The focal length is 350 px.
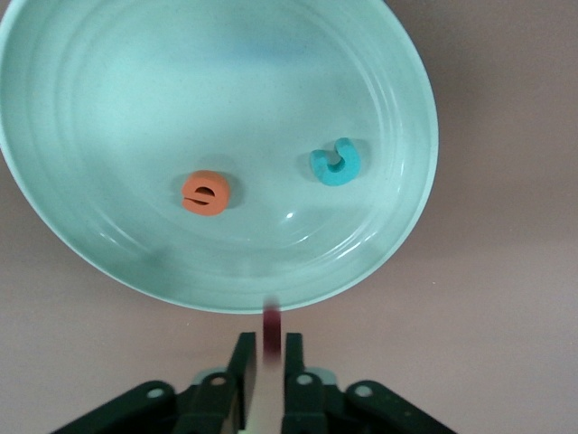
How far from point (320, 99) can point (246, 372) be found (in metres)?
0.122

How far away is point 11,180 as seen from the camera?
0.193 metres

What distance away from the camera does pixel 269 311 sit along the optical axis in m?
0.213

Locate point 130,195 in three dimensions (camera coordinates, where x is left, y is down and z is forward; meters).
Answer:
(0.090, -0.014, 0.195)

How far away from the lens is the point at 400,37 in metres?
0.129

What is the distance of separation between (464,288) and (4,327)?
1.177 ft

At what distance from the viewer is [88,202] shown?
0.621ft

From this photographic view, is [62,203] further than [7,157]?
Yes

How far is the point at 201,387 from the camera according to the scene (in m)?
0.114

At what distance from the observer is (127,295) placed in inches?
10.05

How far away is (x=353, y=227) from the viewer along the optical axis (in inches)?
7.98

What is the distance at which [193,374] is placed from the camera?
1.072 feet

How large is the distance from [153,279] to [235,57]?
141 mm

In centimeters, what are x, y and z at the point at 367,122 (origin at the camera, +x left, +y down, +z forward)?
(-3.6, -4.7, 16.8)

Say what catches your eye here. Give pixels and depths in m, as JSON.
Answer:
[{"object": "green plate", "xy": [108, 81], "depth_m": 0.157}]

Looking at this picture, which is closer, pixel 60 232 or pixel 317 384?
pixel 317 384

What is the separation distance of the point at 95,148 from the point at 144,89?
0.043m

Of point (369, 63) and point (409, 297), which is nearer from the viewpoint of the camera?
point (369, 63)
